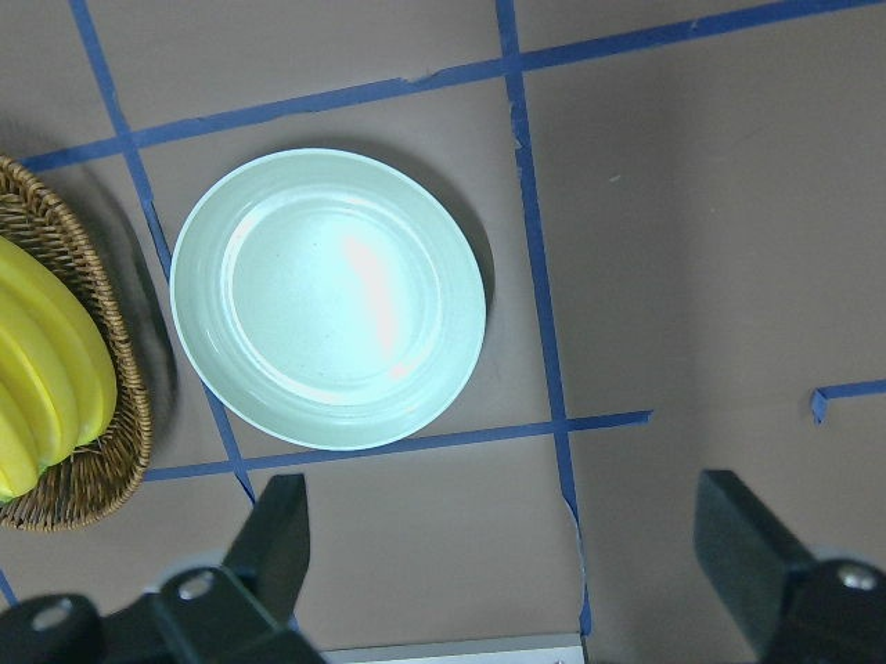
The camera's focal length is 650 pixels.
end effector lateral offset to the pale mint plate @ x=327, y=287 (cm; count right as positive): -9.8
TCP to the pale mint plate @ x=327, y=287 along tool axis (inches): 10.3
